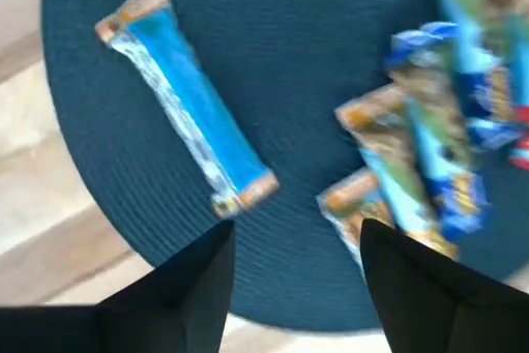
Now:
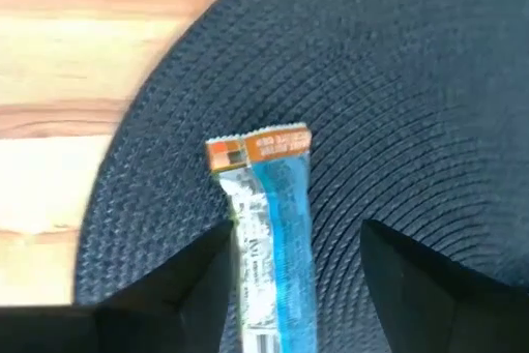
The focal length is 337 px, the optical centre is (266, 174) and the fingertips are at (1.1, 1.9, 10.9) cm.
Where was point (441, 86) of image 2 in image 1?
out of view
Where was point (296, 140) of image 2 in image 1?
out of view
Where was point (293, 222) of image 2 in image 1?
[169, 50]
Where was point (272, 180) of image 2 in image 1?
[144, 30]
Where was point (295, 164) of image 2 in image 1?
[159, 13]
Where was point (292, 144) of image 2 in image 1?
[152, 1]
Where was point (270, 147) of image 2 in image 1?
[136, 10]
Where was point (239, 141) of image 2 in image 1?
[115, 17]
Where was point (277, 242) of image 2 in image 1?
[166, 70]
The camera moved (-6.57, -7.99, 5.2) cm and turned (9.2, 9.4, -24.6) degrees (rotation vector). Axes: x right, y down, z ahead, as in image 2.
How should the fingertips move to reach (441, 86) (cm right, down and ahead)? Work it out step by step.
Match in image 1: out of view, so can't triangulate
Estimated depth ~ 15.7 cm
Right of the camera = (x - centre x) * depth / focal length = (441 - 266) * 15.7 / 337 = 8.2 cm
Down from the camera = (y - centre y) * depth / focal length = (86 - 174) * 15.7 / 337 = -4.1 cm
Offset = (right, down, depth) - fingertips = (8.2, -4.1, 15.7) - (1.1, 1.9, 10.9) = (7.1, -6.0, 4.8) cm
Would closing now pinch that exact spot? no
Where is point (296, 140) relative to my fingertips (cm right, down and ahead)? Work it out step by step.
Match in image 1: out of view, so can't triangulate
Estimated depth ~ 14.2 cm
Right of the camera = (x - centre x) * depth / focal length = (296 - 266) * 14.2 / 337 = 1.3 cm
Down from the camera = (y - centre y) * depth / focal length = (140 - 174) * 14.2 / 337 = -1.4 cm
Offset = (right, down, depth) - fingertips = (1.3, -1.4, 14.2) - (1.1, 1.9, 10.9) = (0.2, -3.3, 3.3) cm
Would closing now pinch that exact spot? no
